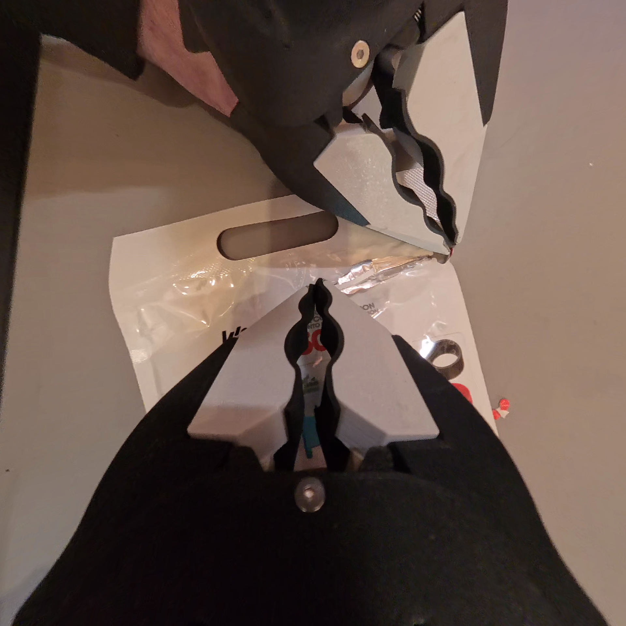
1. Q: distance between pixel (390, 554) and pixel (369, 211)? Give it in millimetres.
120 mm
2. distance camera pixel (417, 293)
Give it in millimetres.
163 mm
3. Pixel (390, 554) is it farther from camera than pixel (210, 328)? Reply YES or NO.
NO
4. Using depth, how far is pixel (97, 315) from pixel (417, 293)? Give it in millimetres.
203 mm
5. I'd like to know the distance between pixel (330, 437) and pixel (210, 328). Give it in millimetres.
101 mm
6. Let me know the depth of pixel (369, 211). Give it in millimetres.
124 mm
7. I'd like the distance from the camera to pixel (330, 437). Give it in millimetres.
161 mm
